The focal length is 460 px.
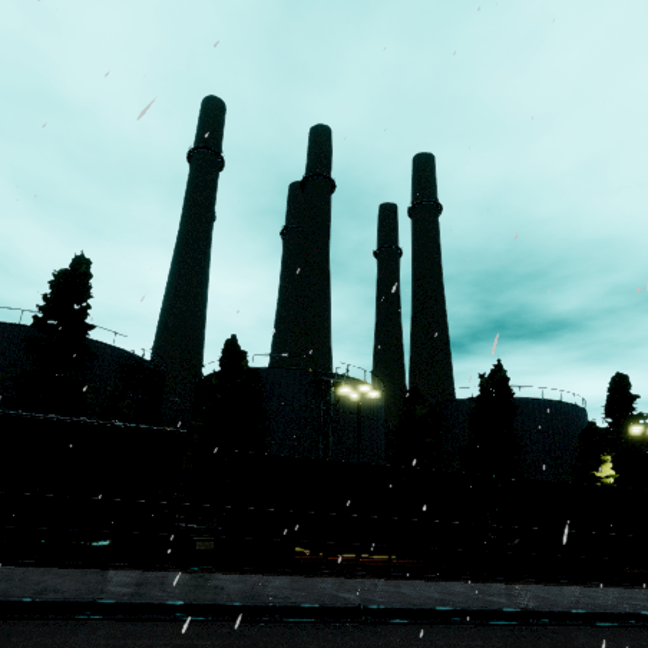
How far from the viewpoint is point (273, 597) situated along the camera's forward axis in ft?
35.4

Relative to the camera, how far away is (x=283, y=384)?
36.5 metres

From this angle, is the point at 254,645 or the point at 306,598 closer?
the point at 254,645

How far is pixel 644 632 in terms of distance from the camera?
11.3 m

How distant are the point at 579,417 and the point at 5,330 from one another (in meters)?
48.6

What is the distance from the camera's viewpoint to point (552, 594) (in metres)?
15.3

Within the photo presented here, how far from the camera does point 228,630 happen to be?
837 centimetres

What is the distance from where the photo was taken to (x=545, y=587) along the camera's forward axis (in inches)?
679

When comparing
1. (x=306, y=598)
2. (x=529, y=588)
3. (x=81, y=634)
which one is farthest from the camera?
(x=529, y=588)

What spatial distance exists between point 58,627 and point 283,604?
15.3 feet

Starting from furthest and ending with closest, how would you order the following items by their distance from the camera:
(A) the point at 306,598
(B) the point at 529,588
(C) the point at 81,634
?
(B) the point at 529,588 → (A) the point at 306,598 → (C) the point at 81,634

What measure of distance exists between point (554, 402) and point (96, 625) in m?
43.5

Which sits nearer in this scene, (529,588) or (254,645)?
(254,645)

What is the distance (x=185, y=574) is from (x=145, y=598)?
179 inches

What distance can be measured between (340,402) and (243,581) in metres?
24.7

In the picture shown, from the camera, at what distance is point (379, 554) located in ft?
58.2

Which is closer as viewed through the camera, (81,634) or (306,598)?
(81,634)

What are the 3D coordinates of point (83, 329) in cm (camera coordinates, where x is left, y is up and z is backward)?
(1488, -52, -2731)

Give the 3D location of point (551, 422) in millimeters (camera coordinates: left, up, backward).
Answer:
(-20324, -9311, -42388)

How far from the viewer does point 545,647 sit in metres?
9.08

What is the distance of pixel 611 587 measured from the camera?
2005cm

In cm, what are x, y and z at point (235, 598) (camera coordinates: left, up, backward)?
(213, -664, -1022)

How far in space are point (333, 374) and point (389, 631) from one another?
28243 mm
